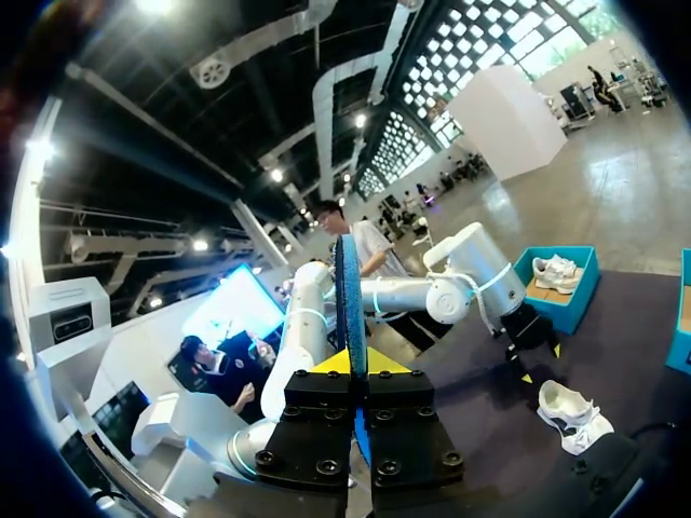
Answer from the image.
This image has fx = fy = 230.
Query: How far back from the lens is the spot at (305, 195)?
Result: About 732.5 centimeters from the camera.
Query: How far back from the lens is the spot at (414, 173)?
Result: About 703.0 centimeters from the camera.
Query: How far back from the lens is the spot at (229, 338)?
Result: About 181.2 centimeters from the camera.
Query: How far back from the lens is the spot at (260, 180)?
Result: About 549.6 centimeters from the camera.
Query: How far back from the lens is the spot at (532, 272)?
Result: About 83.9 centimeters from the camera.
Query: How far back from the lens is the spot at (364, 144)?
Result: About 728.8 centimeters from the camera.
